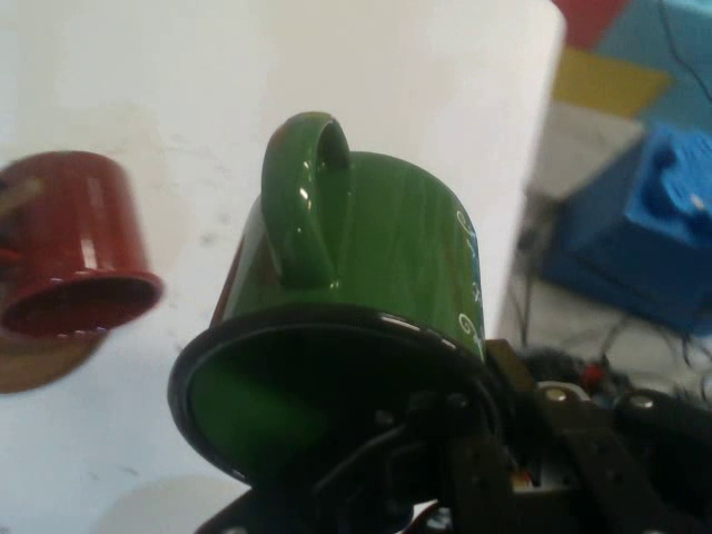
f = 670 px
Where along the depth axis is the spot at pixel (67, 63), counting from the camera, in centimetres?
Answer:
about 55.4 cm
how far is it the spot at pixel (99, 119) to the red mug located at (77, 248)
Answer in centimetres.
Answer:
about 19.8 cm
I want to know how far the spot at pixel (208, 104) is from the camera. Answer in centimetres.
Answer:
about 56.0 cm
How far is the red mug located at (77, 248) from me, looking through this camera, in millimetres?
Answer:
about 385 mm
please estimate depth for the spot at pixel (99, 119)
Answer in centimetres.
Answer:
about 54.5 cm
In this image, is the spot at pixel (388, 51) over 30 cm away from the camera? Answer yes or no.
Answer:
yes
